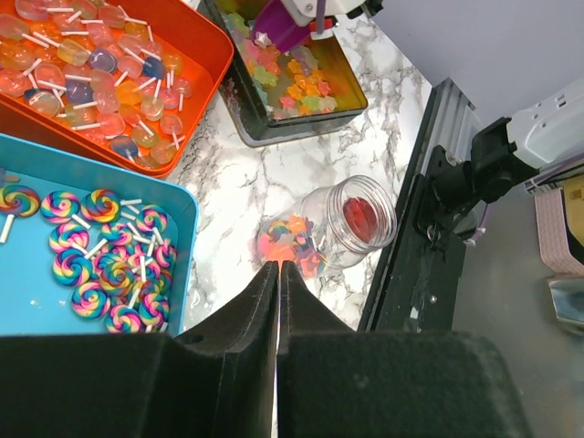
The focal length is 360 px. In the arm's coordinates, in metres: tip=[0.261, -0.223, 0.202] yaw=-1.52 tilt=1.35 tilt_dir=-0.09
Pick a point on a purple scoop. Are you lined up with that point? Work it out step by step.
Purple scoop: at (284, 22)
Going straight down, the gripper lands at: (181, 320)
Offset right in the image ≈ 0.056 m
Offset up in the image ≈ 0.315 m
Image right, in the arm's axes = (cos(yaw), sin(yaw)) = (cos(-1.52), sin(-1.52)) = (0.051, -0.999)
Image up, in the arm's axes = (-sin(yaw), cos(yaw)) = (0.999, 0.051)
Move = offset right × image right + offset up × image up = 0.056 × (0.051, -0.999) + 0.315 × (0.999, 0.051) = (0.318, -0.040) m
Goal = tip + move = (0.261, -0.223) + (0.318, -0.040) = (0.579, -0.263) m
Length of the move = √(0.318² + (-0.040)²) = 0.321 m
Lined up (within 0.02 m)? 0.321 ≥ 0.02, so no
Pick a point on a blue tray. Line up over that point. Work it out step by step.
Blue tray: at (36, 292)
Going straight down, the gripper lands at: (181, 320)
Offset right in the image ≈ -0.095 m
Offset up in the image ≈ 0.015 m
Image right, in the arm's axes = (cos(yaw), sin(yaw)) = (cos(-1.52), sin(-1.52)) = (0.051, -0.999)
Image up, in the arm's axes = (-sin(yaw), cos(yaw)) = (0.999, 0.051)
Move = offset right × image right + offset up × image up = -0.095 × (0.051, -0.999) + 0.015 × (0.999, 0.051) = (0.010, 0.096) m
Goal = tip + move = (0.261, -0.223) + (0.010, 0.096) = (0.271, -0.127) m
Length of the move = √(0.010² + 0.096²) = 0.097 m
Already lined up (within 0.02 m)? 0.097 ≥ 0.02, so no
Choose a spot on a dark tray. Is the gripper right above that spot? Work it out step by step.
Dark tray: at (297, 87)
Going straight down, the gripper lands at: (181, 320)
Offset right in the image ≈ 0.115 m
Offset up in the image ≈ 0.309 m
Image right, in the arm's axes = (cos(yaw), sin(yaw)) = (cos(-1.52), sin(-1.52)) = (0.051, -0.999)
Image up, in the arm's axes = (-sin(yaw), cos(yaw)) = (0.999, 0.051)
Move = offset right × image right + offset up × image up = 0.115 × (0.051, -0.999) + 0.309 × (0.999, 0.051) = (0.315, -0.099) m
Goal = tip + move = (0.261, -0.223) + (0.315, -0.099) = (0.576, -0.322) m
Length of the move = √(0.315² + (-0.099)²) = 0.330 m
Lined up (within 0.02 m)? 0.330 ≥ 0.02, so no
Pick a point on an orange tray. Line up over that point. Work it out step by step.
Orange tray: at (101, 77)
Going straight down, the gripper lands at: (181, 320)
Offset right in the image ≈ -0.095 m
Offset up in the image ≈ 0.207 m
Image right, in the arm's axes = (cos(yaw), sin(yaw)) = (cos(-1.52), sin(-1.52)) = (0.051, -0.999)
Image up, in the arm's axes = (-sin(yaw), cos(yaw)) = (0.999, 0.051)
Move = offset right × image right + offset up × image up = -0.095 × (0.051, -0.999) + 0.207 × (0.999, 0.051) = (0.202, 0.105) m
Goal = tip + move = (0.261, -0.223) + (0.202, 0.105) = (0.463, -0.118) m
Length of the move = √(0.202² + 0.105²) = 0.228 m
Already lined up (within 0.02 m)? 0.228 ≥ 0.02, so no
